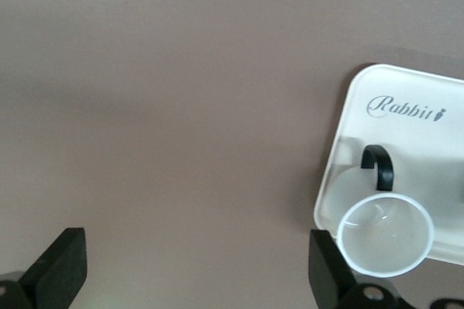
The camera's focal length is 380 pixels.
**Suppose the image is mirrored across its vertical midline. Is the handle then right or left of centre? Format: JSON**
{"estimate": "left"}

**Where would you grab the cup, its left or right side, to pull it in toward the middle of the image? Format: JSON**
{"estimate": "left"}

